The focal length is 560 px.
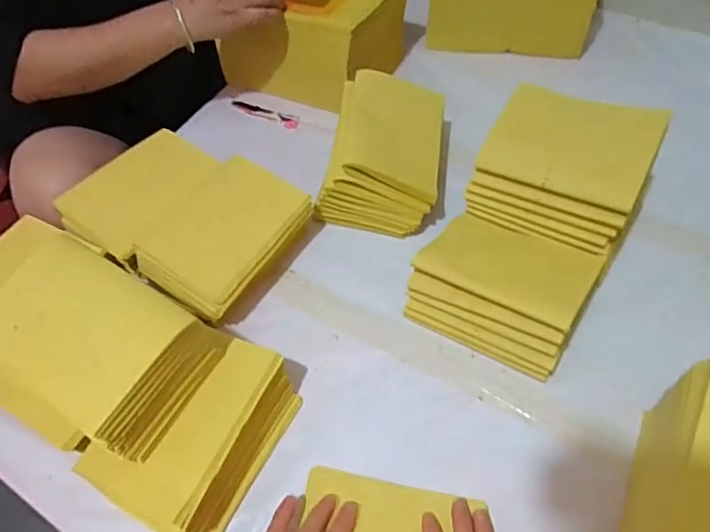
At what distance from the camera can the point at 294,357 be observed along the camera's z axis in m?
0.589

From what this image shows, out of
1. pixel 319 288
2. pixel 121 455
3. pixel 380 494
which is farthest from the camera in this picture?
pixel 319 288

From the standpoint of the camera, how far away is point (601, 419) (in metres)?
0.526

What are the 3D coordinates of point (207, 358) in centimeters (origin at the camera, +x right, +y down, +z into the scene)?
(-13.2, 8.3, 50.1)

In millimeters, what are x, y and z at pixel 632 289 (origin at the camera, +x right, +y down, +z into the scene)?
(300, 25, 592)

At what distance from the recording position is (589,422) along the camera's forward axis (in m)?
0.526

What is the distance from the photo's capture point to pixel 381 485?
0.505 meters

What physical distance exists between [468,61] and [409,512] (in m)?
0.629

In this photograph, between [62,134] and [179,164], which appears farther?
[62,134]

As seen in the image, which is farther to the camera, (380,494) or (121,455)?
(380,494)

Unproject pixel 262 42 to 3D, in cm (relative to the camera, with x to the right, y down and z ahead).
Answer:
(-12.8, -31.1, 77.6)

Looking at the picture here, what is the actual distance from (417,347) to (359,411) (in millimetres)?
89

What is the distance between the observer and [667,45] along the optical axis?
2.673ft

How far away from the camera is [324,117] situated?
796 millimetres

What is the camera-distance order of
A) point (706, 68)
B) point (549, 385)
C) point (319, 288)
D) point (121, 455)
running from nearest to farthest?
point (121, 455) < point (549, 385) < point (319, 288) < point (706, 68)

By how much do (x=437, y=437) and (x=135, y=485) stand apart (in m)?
0.273

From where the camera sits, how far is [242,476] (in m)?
0.512

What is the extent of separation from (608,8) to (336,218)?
60.7cm

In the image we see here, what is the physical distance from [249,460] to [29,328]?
221 millimetres

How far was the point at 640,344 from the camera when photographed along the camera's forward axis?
22.10 inches

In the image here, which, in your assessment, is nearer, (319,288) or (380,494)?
(380,494)

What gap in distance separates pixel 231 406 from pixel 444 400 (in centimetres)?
20.8

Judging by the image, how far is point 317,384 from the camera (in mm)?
573
